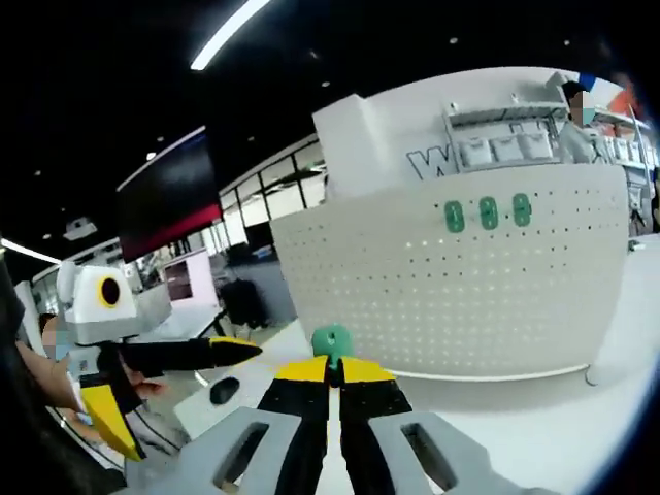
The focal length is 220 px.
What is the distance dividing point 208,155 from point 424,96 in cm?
268.2

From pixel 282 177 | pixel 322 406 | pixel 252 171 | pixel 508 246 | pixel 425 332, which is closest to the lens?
pixel 322 406

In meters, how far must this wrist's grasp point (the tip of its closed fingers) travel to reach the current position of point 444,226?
0.232

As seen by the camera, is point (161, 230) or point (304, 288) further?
point (161, 230)

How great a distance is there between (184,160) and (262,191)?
4316 mm

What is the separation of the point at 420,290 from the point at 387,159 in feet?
8.684

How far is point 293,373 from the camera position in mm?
83

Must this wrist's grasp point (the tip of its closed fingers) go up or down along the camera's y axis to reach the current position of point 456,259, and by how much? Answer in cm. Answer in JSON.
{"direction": "up", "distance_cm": 5.0}

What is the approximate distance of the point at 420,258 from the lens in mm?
315

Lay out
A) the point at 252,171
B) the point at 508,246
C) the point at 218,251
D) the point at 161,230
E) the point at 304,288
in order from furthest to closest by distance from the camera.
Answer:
1. the point at 218,251
2. the point at 252,171
3. the point at 161,230
4. the point at 304,288
5. the point at 508,246

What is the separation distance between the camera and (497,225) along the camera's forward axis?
0.235 metres

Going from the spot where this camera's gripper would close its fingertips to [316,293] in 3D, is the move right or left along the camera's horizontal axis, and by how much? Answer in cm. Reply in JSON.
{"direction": "left", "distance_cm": 4.9}

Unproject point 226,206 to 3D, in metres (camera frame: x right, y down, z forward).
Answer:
(-2.967, -1.344, 5.417)

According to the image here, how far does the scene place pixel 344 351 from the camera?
0.118m

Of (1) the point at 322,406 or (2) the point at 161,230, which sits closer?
(1) the point at 322,406

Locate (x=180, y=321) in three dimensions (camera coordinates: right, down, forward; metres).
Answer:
(-0.599, 0.258, 0.676)

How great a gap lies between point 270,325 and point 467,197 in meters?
2.621

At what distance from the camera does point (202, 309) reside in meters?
0.716

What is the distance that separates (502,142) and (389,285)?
206.6 cm

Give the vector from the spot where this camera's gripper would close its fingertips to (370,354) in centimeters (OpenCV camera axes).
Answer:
(6.8, 15.7, 30.4)

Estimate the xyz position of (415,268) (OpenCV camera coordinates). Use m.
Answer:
(0.126, 0.021, 0.324)

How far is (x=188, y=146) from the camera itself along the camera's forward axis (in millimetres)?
546

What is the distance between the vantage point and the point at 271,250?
2.997 metres

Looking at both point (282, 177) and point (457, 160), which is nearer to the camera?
point (457, 160)

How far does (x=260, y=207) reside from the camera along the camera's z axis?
4.775 m

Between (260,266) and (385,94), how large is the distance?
273.8 centimetres

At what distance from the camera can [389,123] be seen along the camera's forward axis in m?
2.397
